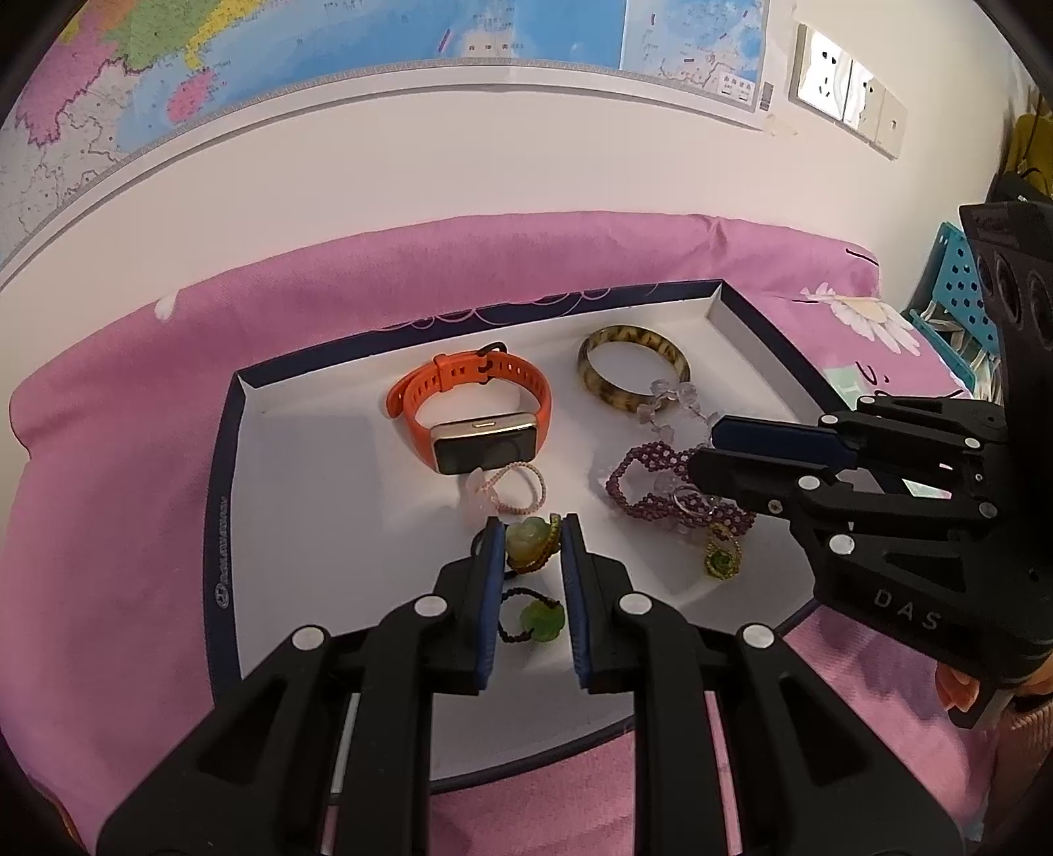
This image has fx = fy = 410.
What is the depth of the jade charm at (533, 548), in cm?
13.2
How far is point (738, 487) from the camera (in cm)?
11.9
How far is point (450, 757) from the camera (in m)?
0.097
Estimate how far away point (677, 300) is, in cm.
23.8
